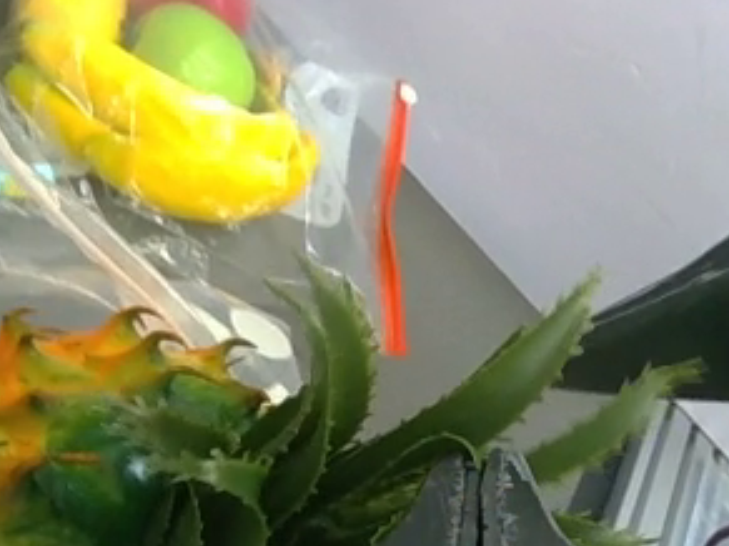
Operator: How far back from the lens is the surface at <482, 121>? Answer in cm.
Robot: 77.1 cm
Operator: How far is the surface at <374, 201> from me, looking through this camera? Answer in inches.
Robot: 25.6 in
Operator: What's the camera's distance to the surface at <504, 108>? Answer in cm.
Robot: 75.8 cm
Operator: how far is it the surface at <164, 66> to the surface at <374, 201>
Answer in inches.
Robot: 6.6 in
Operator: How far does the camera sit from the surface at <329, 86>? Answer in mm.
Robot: 715 mm
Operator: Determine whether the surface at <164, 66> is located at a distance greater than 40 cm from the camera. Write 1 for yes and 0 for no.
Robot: 1
